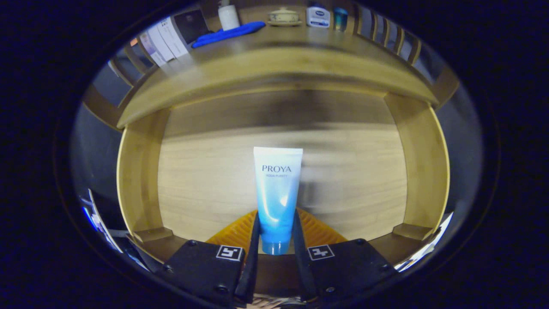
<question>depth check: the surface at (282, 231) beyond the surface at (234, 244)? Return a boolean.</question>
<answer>true</answer>
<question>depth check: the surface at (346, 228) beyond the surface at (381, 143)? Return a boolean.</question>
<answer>false</answer>
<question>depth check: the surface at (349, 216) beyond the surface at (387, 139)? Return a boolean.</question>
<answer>false</answer>
